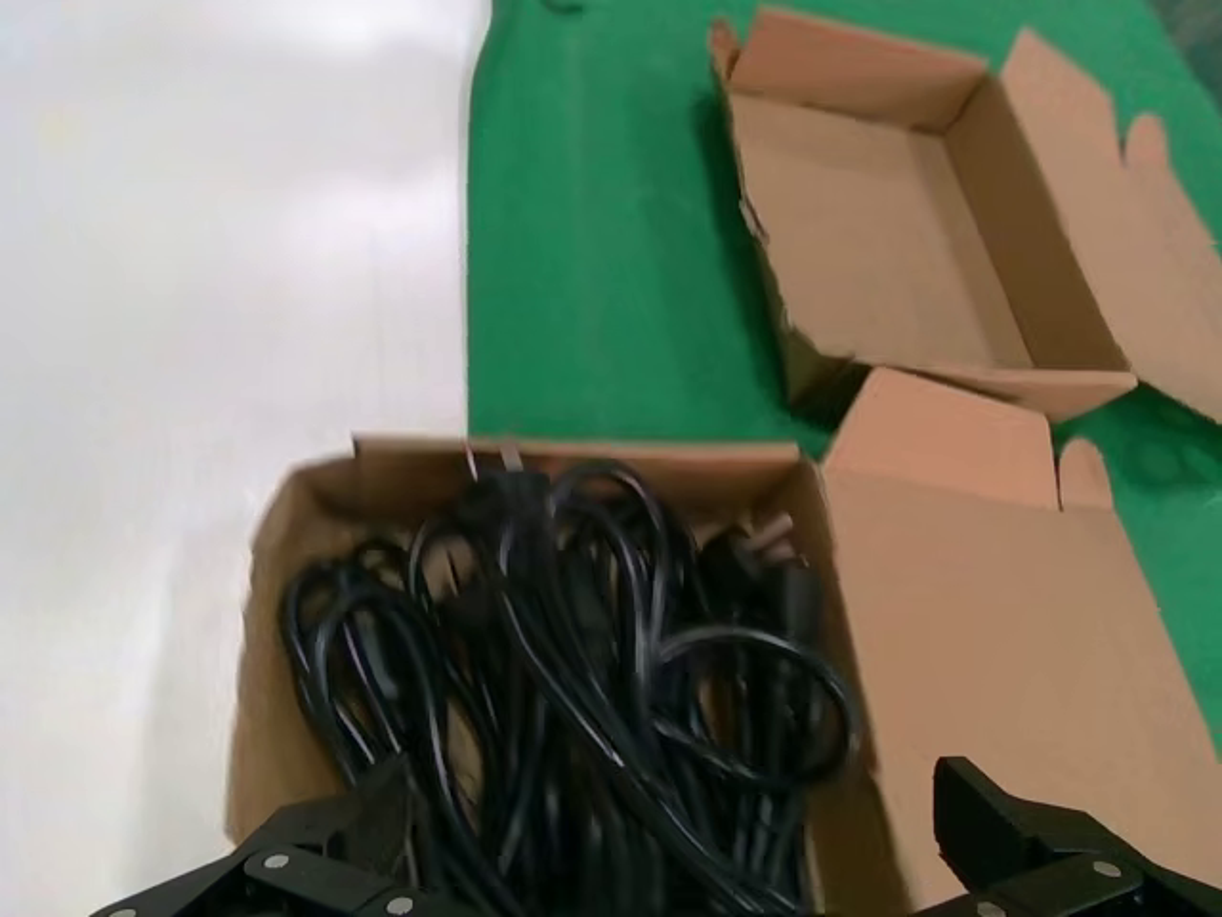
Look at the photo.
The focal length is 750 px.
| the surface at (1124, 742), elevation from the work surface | 1.9 cm. |
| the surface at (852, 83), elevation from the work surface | 2.5 cm. |
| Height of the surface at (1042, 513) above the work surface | 1.6 cm. |
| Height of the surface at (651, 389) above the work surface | 0.0 cm. |
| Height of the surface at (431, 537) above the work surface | 1.7 cm. |
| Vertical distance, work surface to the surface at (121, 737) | 0.0 cm. |
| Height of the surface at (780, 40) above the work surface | 4.2 cm. |
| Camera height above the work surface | 30.5 cm. |
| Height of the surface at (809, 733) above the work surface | 5.1 cm. |
